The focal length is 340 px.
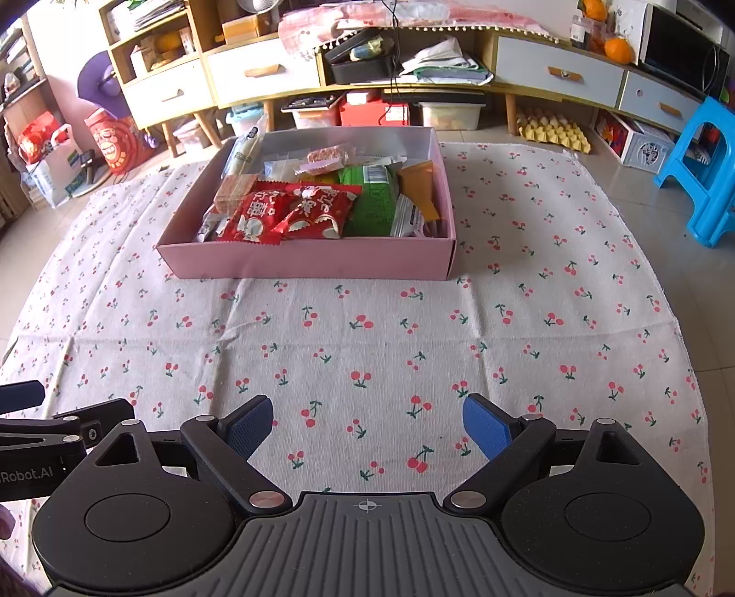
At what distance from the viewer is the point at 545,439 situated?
75mm

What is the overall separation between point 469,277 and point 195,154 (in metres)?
1.268

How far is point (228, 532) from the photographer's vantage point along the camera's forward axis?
46mm

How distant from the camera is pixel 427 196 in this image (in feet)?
0.980

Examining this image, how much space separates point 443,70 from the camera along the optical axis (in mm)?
800

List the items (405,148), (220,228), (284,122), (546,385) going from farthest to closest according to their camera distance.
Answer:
(284,122) → (405,148) → (220,228) → (546,385)

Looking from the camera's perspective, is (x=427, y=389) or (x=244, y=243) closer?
(x=427, y=389)

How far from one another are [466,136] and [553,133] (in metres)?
0.329

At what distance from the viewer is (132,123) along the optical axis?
1.008m

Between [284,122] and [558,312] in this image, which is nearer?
[558,312]

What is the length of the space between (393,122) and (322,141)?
0.762m

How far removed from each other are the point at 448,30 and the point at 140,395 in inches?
42.11

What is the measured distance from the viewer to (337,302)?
0.849 feet

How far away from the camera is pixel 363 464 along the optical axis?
7.46 inches

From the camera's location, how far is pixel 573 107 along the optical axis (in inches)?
39.39

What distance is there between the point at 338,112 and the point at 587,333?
3.560ft

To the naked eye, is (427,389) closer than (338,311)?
Yes

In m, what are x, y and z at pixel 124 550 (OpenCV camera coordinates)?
(-0.040, 0.038, 0.035)

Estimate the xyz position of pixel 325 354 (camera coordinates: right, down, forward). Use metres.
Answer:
(-0.030, 0.026, 0.234)

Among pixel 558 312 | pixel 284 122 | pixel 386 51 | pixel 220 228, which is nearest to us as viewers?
pixel 558 312

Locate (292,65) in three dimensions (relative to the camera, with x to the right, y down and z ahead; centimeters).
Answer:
(-23.1, -75.9, 81.8)

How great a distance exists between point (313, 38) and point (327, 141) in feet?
2.367

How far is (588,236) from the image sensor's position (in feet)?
0.906
